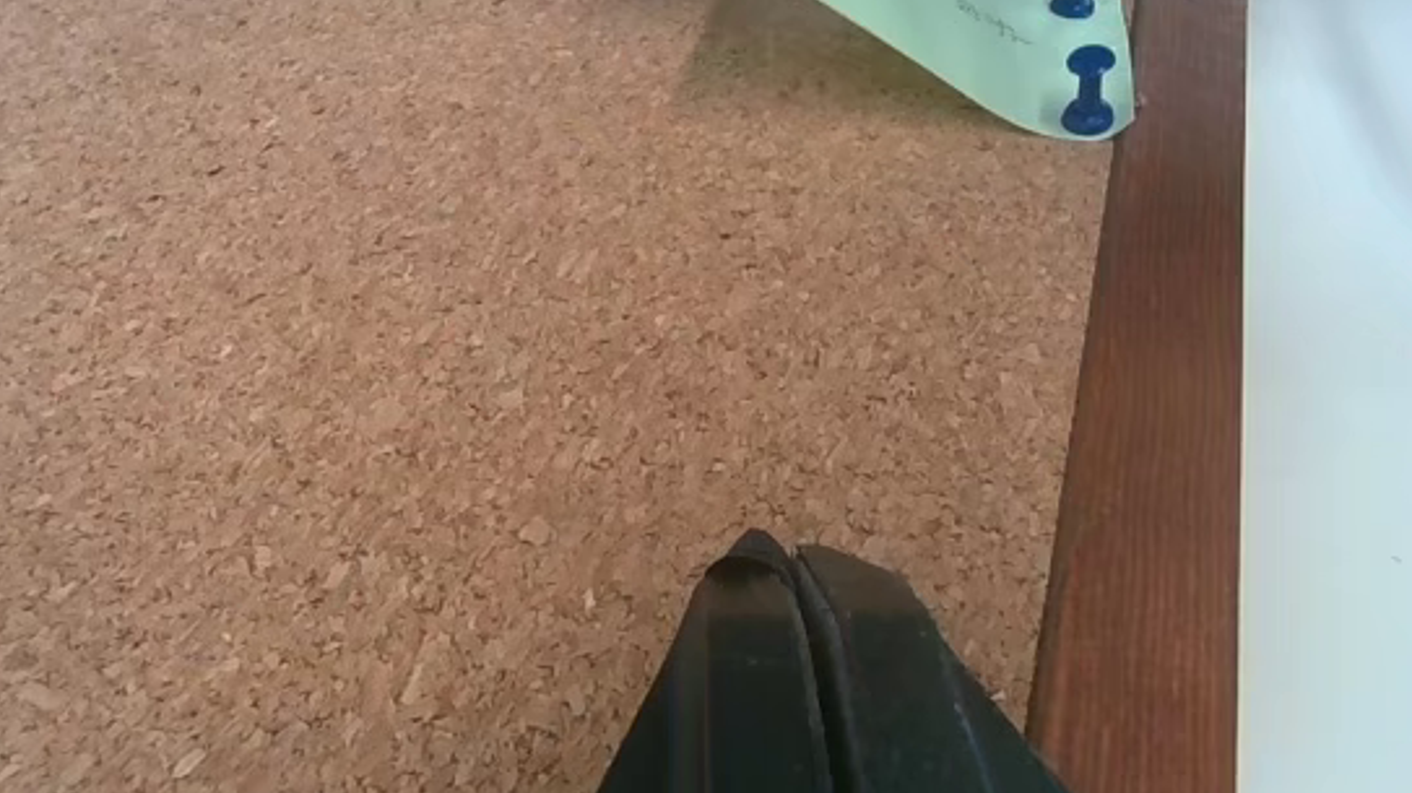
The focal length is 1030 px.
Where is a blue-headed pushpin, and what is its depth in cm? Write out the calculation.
Position in the image: (1088, 118)
Opposite edges: (1088, 48), (1088, 136)
Apparent size = 136 - 48 = 88 px
Actual size ~ 1.3 cm
Distance from the camera = focal length * actual size / apparent size = 1030 * 1.3 / 88 = 15.2 cm
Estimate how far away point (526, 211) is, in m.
0.15
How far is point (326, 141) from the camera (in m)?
0.17
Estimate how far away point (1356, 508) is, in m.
0.12
